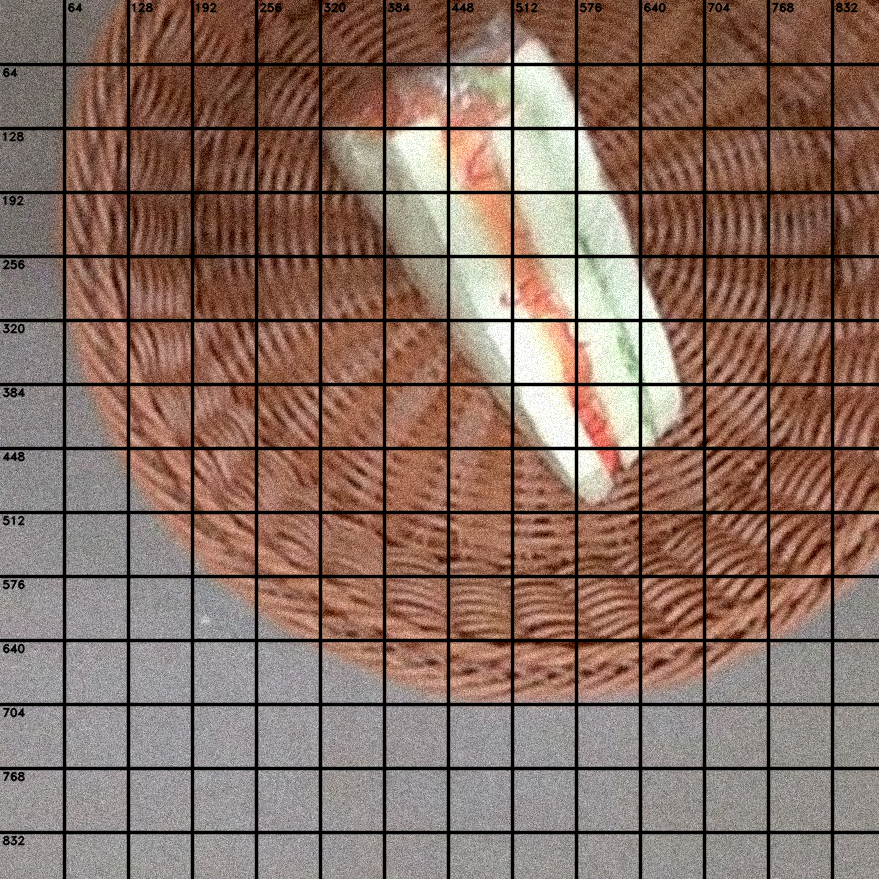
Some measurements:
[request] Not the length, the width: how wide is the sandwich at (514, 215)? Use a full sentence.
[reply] The sandwich at (514, 215) is roughly 58 mm across.
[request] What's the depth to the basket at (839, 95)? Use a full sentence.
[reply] The estimated depth of the basket at (839, 95) from the camera is 456 mm.
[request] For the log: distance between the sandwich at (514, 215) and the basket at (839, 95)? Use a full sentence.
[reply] The real-world distance between the sandwich at (514, 215) and the basket at (839, 95) is approximately 163 mm.
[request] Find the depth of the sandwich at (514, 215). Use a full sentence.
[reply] The distance between the lens and the sandwich at (514, 215) is 357 mm.
